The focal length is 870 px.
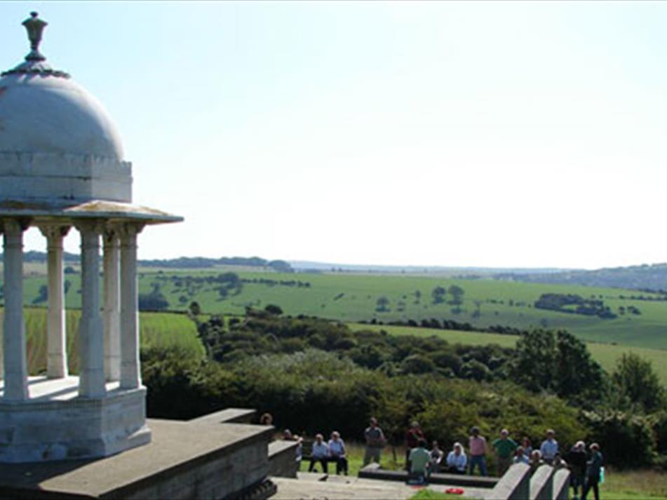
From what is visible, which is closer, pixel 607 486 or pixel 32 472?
pixel 32 472

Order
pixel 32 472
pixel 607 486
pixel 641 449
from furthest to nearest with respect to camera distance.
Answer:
pixel 641 449, pixel 607 486, pixel 32 472

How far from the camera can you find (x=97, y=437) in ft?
46.9

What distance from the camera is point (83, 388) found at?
1448cm

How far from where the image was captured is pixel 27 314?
6728 centimetres

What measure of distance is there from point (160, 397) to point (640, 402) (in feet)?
96.3

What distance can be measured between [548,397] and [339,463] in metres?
19.3

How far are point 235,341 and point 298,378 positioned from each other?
1036 inches

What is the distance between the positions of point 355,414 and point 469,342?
3925 cm

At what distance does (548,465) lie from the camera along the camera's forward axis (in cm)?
1847

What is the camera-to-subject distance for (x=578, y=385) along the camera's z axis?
5804 cm

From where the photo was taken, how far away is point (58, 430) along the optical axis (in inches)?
552

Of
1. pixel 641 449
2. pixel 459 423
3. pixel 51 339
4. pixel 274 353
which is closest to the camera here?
pixel 51 339

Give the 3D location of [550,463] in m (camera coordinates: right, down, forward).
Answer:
(5.05, 4.96, 20.47)

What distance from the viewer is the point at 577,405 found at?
45.5 metres

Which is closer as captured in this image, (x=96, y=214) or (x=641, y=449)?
(x=96, y=214)

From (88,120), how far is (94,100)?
0.58 meters

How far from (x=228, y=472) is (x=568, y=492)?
28.1 feet

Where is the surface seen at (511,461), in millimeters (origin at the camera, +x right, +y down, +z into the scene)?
(4346, 5156, 21477)

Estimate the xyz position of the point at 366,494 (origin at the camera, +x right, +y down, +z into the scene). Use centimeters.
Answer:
(64, 475, 1697)

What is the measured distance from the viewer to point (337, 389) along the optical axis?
3802cm

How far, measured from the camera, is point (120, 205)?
1447cm

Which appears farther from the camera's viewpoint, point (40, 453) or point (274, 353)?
point (274, 353)
